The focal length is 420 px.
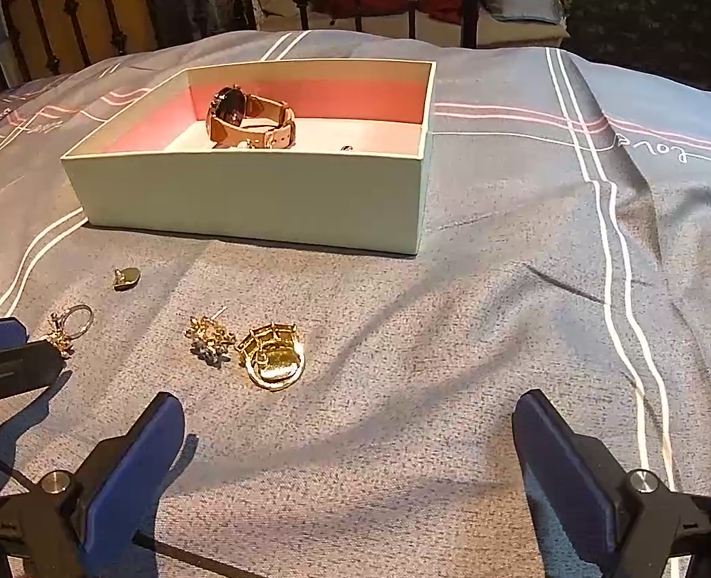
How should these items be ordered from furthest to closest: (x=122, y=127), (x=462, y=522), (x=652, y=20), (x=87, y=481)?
(x=652, y=20) > (x=122, y=127) > (x=462, y=522) > (x=87, y=481)

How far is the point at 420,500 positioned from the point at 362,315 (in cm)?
7.7

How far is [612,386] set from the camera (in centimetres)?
12.3

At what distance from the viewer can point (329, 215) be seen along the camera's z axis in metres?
0.178

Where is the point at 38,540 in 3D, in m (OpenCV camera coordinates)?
(-0.052, 0.043, 0.045)

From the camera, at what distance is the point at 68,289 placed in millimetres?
176

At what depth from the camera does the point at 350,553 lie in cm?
9.0

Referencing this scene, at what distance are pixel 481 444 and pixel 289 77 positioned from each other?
27.2 centimetres

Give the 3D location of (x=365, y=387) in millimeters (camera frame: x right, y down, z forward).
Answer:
(3, 32, 134)

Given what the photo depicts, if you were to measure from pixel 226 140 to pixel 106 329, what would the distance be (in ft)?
0.498

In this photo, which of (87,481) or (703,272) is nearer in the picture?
(87,481)

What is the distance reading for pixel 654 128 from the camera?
10.14 inches

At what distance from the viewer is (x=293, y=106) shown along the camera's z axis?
29.2 cm

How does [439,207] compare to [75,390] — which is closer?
[75,390]

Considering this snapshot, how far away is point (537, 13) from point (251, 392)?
1.454 meters

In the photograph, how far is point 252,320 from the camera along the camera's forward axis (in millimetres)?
160

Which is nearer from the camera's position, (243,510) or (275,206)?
(243,510)

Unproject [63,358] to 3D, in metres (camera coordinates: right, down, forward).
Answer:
(-0.125, 0.031, 0.147)

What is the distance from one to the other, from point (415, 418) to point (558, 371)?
5.3 centimetres

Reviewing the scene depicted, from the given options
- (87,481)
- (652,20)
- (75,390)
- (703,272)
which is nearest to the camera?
(87,481)

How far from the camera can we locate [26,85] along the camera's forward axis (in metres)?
0.607

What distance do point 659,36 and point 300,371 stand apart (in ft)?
8.884

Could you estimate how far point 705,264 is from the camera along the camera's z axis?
0.162m
